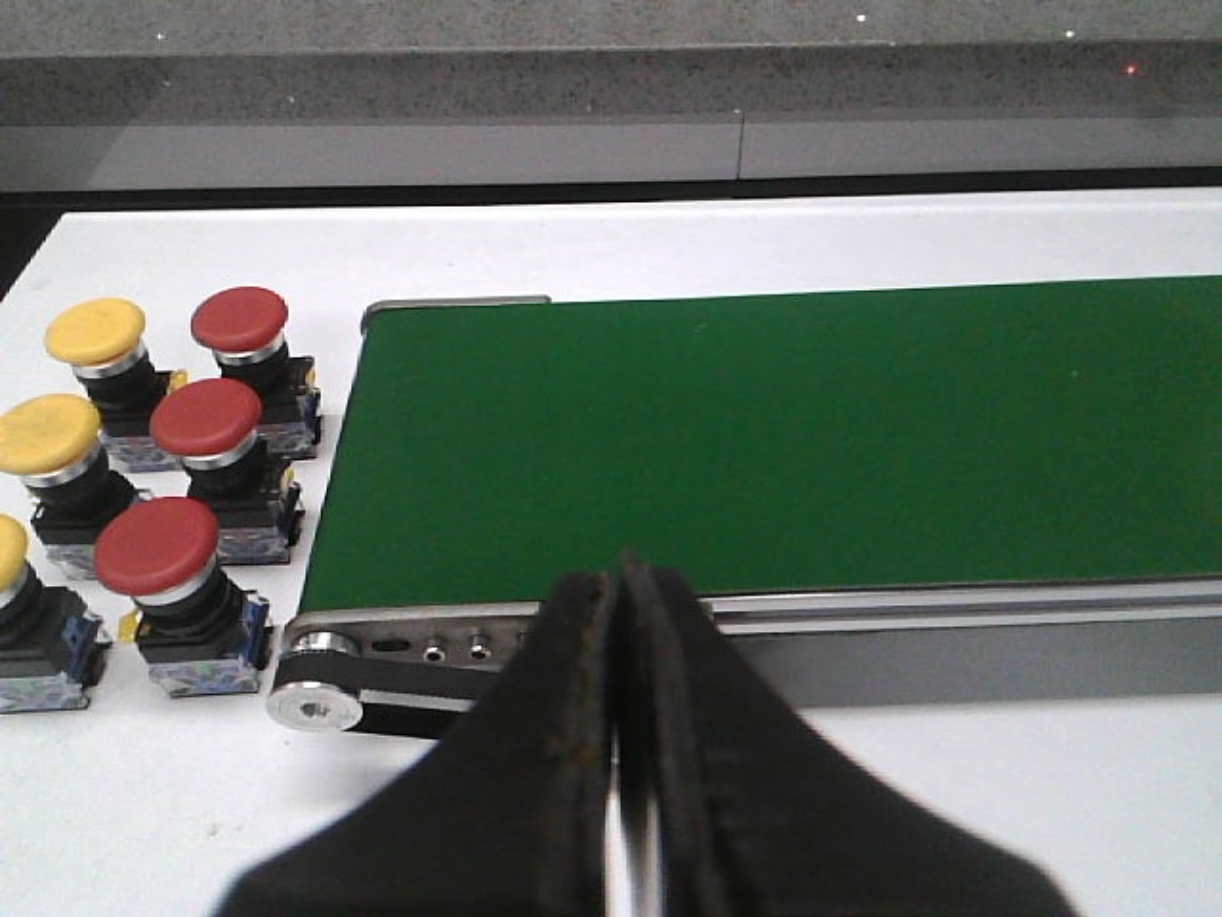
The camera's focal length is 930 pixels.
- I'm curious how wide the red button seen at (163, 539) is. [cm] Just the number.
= 3.7
